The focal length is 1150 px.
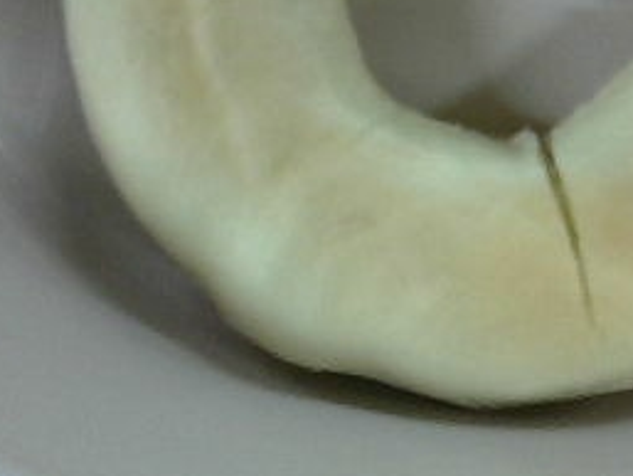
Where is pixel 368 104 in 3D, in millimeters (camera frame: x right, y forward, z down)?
(7, 149, -17)

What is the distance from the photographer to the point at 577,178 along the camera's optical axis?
14.4 cm

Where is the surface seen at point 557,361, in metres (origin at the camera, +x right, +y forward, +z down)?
(0.031, 0.145, 0.016)

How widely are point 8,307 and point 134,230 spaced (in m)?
0.024

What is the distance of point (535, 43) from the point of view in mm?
175

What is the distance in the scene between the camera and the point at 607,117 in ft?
0.480

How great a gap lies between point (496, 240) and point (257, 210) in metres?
0.030

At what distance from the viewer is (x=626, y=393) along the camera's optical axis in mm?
157

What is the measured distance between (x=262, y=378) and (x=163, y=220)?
0.083 ft

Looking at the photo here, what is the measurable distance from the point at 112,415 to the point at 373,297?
3.4cm

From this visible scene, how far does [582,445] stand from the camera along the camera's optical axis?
143 mm

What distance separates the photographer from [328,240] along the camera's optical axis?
148 mm

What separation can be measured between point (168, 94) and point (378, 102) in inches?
1.02

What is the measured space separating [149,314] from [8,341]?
23 mm

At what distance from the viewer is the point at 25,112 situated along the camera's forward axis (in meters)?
0.178

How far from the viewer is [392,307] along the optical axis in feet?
0.481

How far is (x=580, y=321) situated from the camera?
144 millimetres

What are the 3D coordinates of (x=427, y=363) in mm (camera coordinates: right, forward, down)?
(14, 148, 16)
